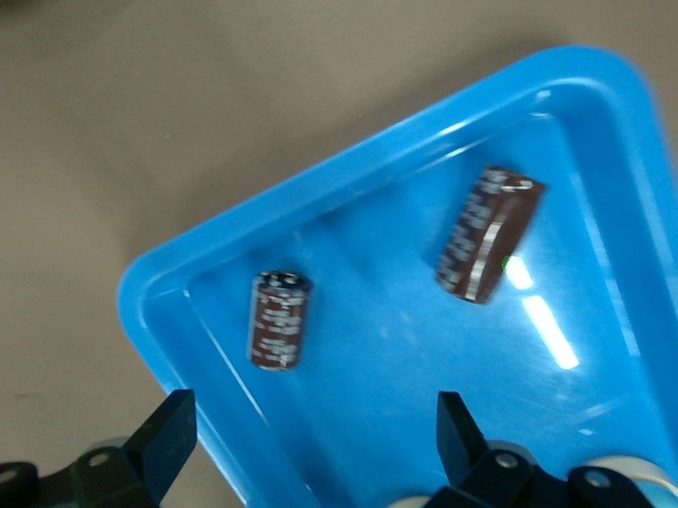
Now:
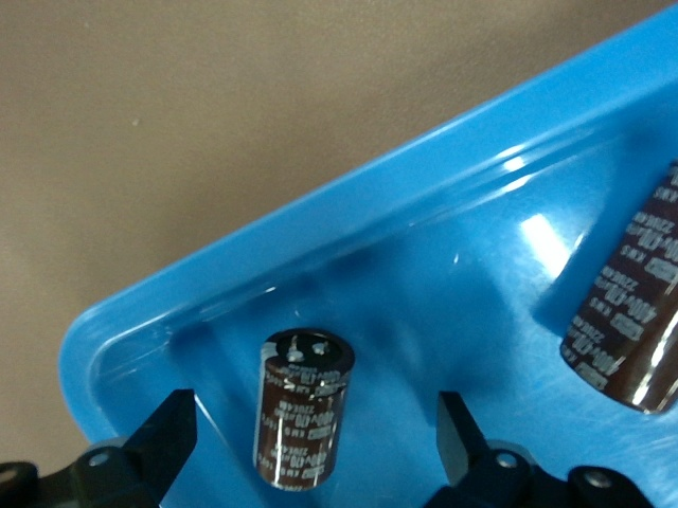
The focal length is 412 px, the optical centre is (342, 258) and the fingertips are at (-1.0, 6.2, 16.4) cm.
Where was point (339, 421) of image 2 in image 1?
[305, 325]
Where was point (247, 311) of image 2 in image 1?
[242, 261]
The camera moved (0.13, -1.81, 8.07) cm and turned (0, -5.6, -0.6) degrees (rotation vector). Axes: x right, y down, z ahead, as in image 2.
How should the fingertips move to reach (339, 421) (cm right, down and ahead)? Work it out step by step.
In image 1: (305, 325)
Lens distortion: small
Corrected for the turn = (305, 325) rotated by (0, 5.6, 0.6) degrees = (345, 325)
Shift in y = 325 - 421 = -96 px
Pixels from centre = 325 - 258 = 67 px
Depth = (focal length * move down - pixels from centre * move ahead) / shift = (412 * (-1.81) - 67 * 8.07) / (-96) = (-745.72 - 540.69) / (-96) = -1286.41 / (-96) = 13.4 cm
Right of the camera = (x - centre x) * depth / focal length = (339 - 342) * 13.4 / 412 = -0.1 cm
Down from the camera = (y - centre y) * depth / focal length = (421 - 258) * 13.4 / 412 = 5.3 cm
Offset = (right, down, depth) - fingertips = (-0.1, 5.3, 13.4) - (-1.0, 6.2, 16.4) = (0.9, -0.9, -3.0) cm
Between the fingers? maybe
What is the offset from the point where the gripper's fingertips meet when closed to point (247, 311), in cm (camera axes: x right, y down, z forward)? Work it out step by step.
In image 1: (242, 261)
Lens distortion: small
Corrected for the turn = (242, 261) rotated by (0, 5.6, 0.6) degrees = (284, 260)
Shift in y = 260 - 311 = -51 px
Pixels from centre = 260 - 258 = 2 px
Depth = (focal length * move down - pixels from centre * move ahead) / shift = (412 * (-1.81) - 2 * 8.07) / (-51) = (-745.72 - 16.14) / (-51) = -761.86 / (-51) = 14.9 cm
Right of the camera = (x - centre x) * depth / focal length = (247 - 342) * 14.9 / 412 = -3.4 cm
Down from the camera = (y - centre y) * depth / focal length = (311 - 258) * 14.9 / 412 = 1.9 cm
Offset = (right, down, depth) - fingertips = (-3.4, 1.9, 14.9) - (-1.0, 6.2, 16.4) = (-2.4, -4.3, -1.5) cm
Between the fingers? no
